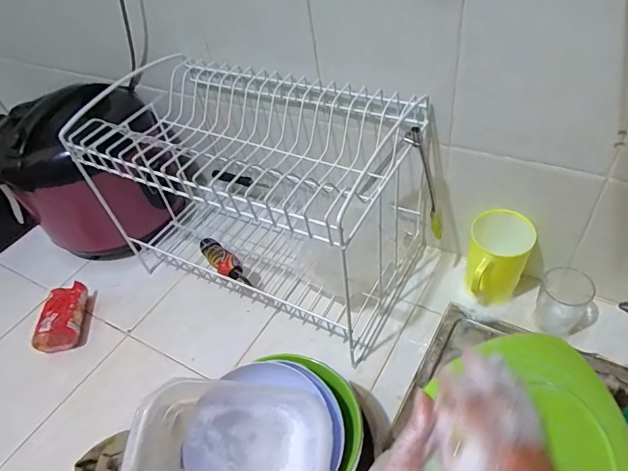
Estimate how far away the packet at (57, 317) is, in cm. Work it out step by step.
Edges: (74, 281), (54, 353)
Physical size ≈ 12.2 cm
Size in the image = √((74 - 54)² + (353 - 281)²) = 75 px
Focal length ≈ 440 px
Distance from the camera = focal length · physical size / size in the image = 440 · 12.2 / 75 = 71.6 cm
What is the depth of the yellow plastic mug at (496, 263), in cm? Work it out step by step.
Edges: (499, 208), (499, 303)
Physical size ≈ 14.1 cm
Size in the image = 303 - 208 = 95 px
Distance from the camera = focal length · physical size / size in the image = 440 · 14.1 / 95 = 65.3 cm
